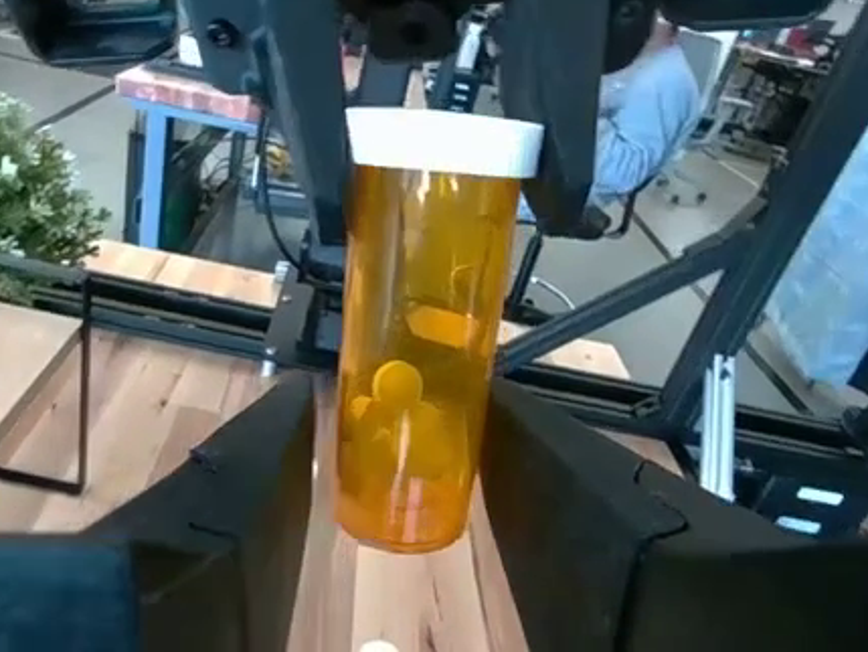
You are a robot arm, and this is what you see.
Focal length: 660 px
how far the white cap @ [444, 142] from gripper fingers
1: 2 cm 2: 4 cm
2
